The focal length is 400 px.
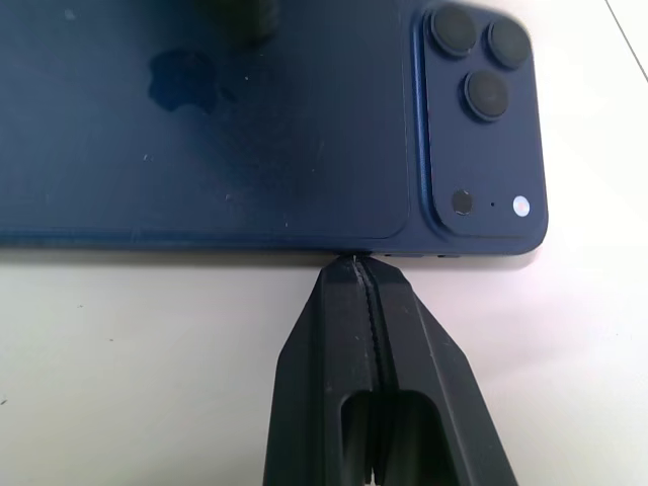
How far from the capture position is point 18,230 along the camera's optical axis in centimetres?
7.6

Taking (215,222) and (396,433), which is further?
(215,222)

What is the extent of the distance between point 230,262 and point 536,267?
3.94 inches

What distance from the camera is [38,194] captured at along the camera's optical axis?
3.06 inches

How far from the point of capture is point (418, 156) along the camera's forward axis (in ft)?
0.336

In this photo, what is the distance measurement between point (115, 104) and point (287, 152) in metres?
0.037

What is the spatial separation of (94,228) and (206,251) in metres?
0.022

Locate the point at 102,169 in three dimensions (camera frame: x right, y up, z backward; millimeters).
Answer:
(-44, 15, -81)

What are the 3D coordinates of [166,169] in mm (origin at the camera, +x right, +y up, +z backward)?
(-32, 15, -84)

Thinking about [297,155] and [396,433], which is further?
[297,155]

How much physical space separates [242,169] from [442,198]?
0.166ft

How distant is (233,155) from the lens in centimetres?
8.8

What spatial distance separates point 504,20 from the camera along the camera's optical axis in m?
0.121

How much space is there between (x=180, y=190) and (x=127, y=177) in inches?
0.43

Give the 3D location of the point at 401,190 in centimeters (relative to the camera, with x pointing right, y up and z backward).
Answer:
(2.0, 1.3, -9.9)

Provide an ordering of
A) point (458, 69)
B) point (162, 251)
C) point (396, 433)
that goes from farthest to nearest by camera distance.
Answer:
1. point (458, 69)
2. point (162, 251)
3. point (396, 433)

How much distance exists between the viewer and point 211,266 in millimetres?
94

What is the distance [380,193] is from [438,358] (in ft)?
0.149

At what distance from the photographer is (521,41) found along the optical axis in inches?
4.86

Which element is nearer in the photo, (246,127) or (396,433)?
(396,433)

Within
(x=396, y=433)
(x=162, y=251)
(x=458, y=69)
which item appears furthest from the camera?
(x=458, y=69)

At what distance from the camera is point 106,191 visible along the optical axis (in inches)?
3.15

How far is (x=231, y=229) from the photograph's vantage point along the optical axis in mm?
84
